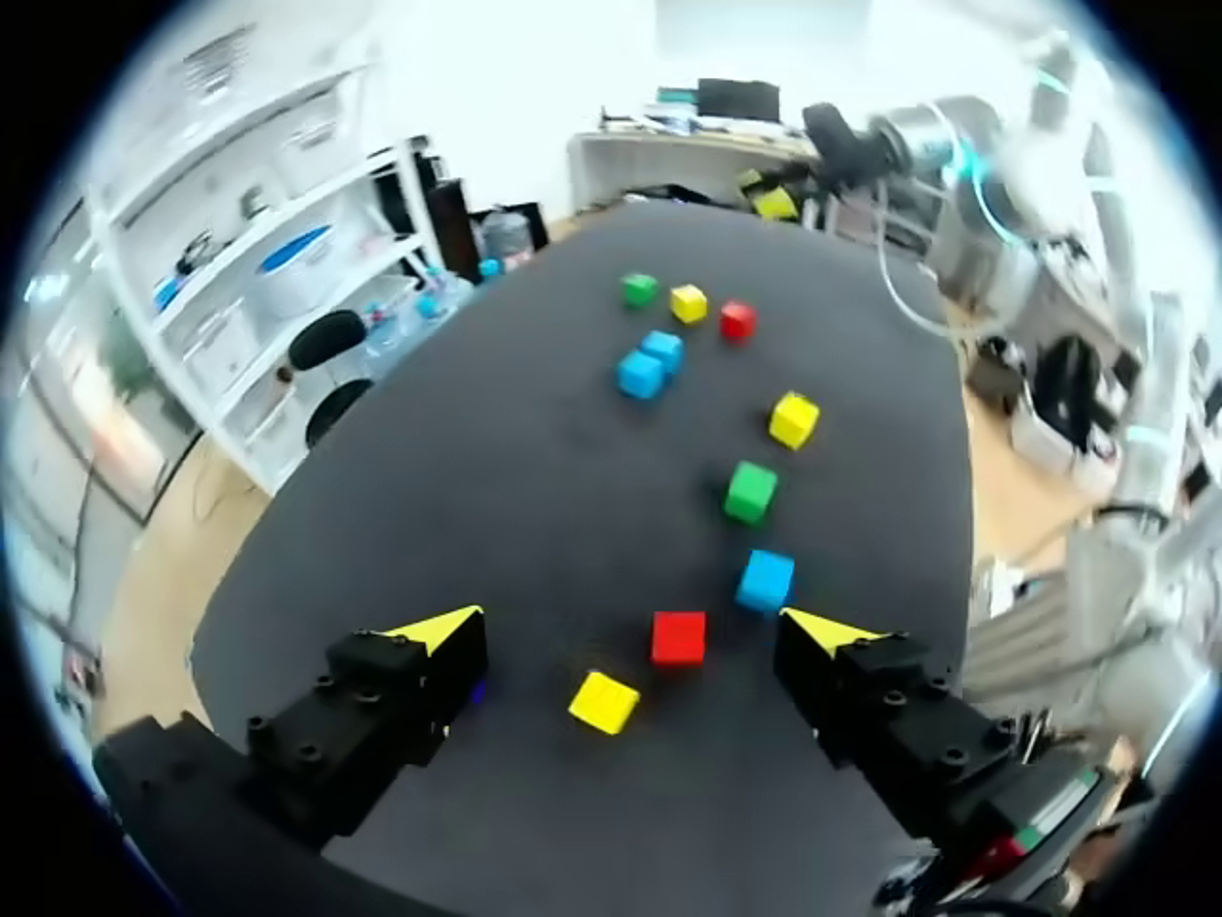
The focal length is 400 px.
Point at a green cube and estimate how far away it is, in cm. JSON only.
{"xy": [753, 486], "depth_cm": 28.2}
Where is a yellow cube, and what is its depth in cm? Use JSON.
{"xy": [604, 702], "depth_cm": 20.2}
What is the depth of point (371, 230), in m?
1.385
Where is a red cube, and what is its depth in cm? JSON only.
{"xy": [676, 629], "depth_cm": 22.6}
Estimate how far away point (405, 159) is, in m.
1.014
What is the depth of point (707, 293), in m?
0.498
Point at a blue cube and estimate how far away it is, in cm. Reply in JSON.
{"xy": [770, 572], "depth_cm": 24.2}
